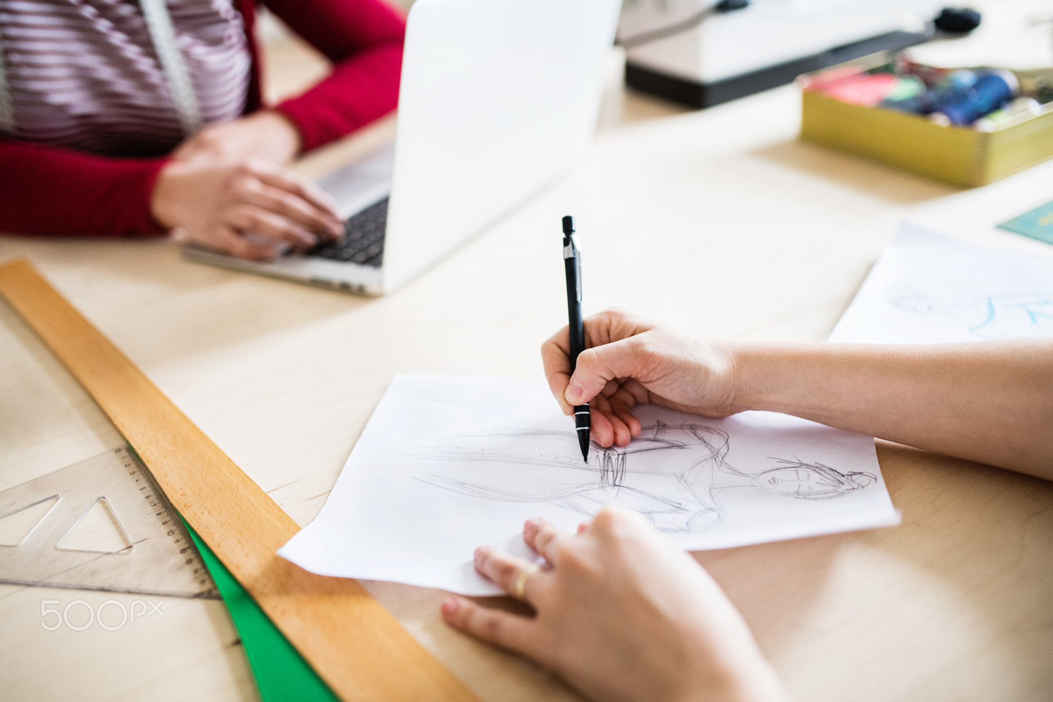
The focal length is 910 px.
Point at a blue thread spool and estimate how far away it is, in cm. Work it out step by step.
Position in the image: (935, 94)
Edge pixels: (883, 106), (975, 77)
Size in pixels = sqrt((975 - 883)^2 + (106 - 77)^2) = 96 px
True size ≈ 7.5 cm
Depth = focal length * true size / size in pixels = 910 * 7.5 / 96 = 71.1 cm
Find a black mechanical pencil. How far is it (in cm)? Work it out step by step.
Position in the image: (576, 322)
Edge pixels: (567, 215), (584, 461)
Size in pixels = sqrt((584 - 567)^2 + (461 - 215)^2) = 247 px
True size ≈ 12.9 cm
Depth = focal length * true size / size in pixels = 910 * 12.9 / 247 = 47.5 cm
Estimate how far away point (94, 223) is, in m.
0.708
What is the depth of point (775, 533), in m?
0.406
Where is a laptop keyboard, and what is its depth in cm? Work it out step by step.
Position in the image: (359, 238)
Edge pixels: (331, 259), (386, 216)
Size in pixels = sqrt((386 - 331)^2 + (259 - 216)^2) = 70 px
True size ≈ 5.1 cm
Depth = focal length * true size / size in pixels = 910 * 5.1 / 70 = 66.3 cm
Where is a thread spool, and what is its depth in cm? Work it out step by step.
Position in the image: (978, 99)
Edge pixels: (936, 122), (1015, 78)
Size in pixels = sqrt((1015 - 936)^2 + (122 - 78)^2) = 90 px
True size ≈ 6.9 cm
Depth = focal length * true size / size in pixels = 910 * 6.9 / 90 = 69.8 cm
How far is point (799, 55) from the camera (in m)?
0.876
